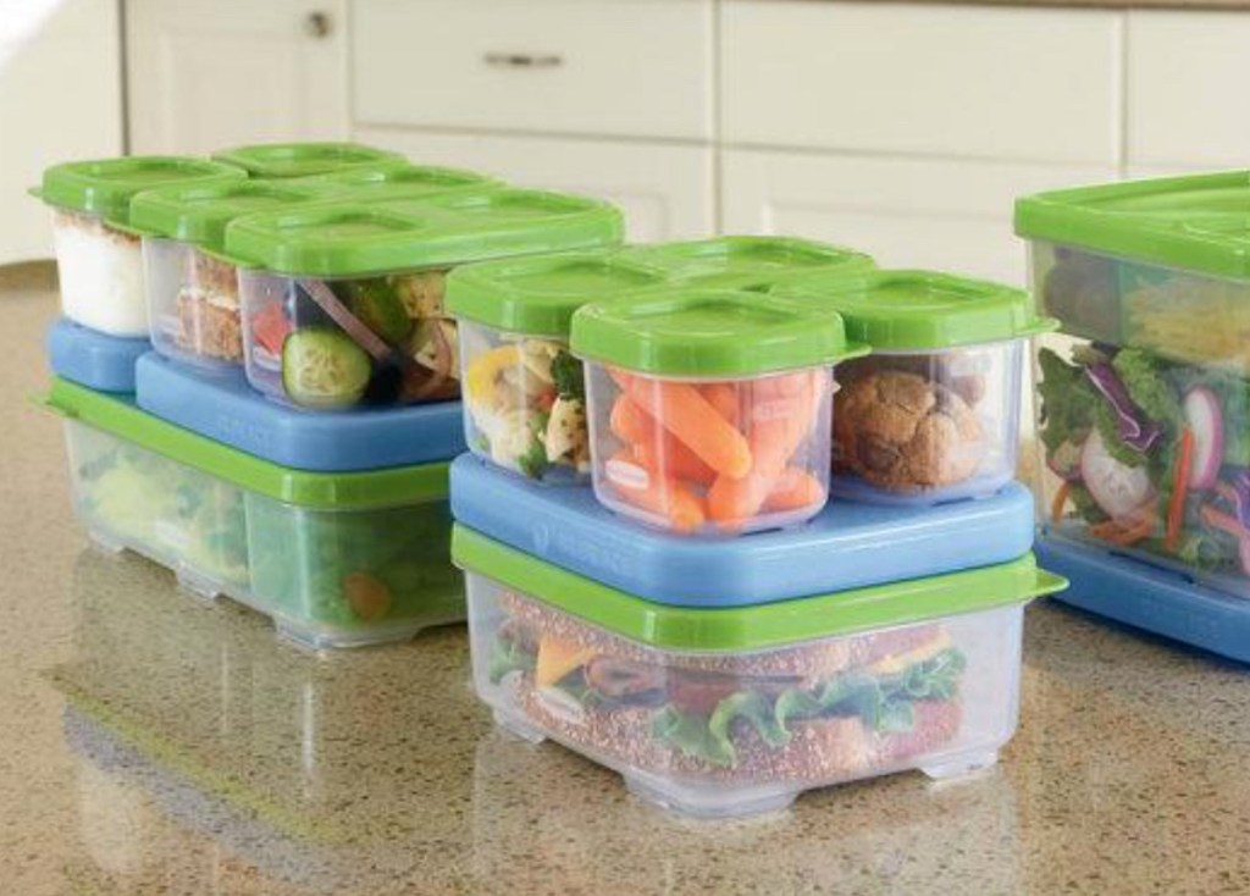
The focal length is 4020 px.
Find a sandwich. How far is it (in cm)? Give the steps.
Location: (733, 697)
Opposite edges: (492, 682), (957, 717)
Span in the image = √((957 − 492)² + (717 − 682)²) = 466 px
True span ≈ 15.5 cm
Depth = focal length × true span ÷ span in the image = 4020 × 15.5 ÷ 466 = 133.7 cm
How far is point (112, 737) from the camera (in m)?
1.41
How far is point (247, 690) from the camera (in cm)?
146.6
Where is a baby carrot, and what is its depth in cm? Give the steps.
Location: (693, 424)
Opposite edges: (629, 377), (750, 469)
Span in the image = √((750 − 629)² + (469 − 377)²) = 152 px
True span ≈ 4.9 cm
Depth = focal length × true span ÷ span in the image = 4020 × 4.9 ÷ 152 = 129.6 cm
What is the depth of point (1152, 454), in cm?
148.2
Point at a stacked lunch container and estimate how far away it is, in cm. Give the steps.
Location: (739, 513)
Opposite edges: (449, 308), (1019, 668)
Span in the image = √((1019 − 449)² + (668 − 308)²) = 674 px
True span ≈ 22.6 cm
Depth = focal length × true span ÷ span in the image = 4020 × 22.6 ÷ 674 = 134.8 cm
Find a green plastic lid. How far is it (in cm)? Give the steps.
Location: (762, 615)
Opposite edges: (452, 556), (1056, 590)
Span in the image = √((1056 − 452)² + (590 − 556)²) = 605 px
True span ≈ 20.1 cm
Depth = focal length × true span ÷ span in the image = 4020 × 20.1 ÷ 605 = 133.6 cm
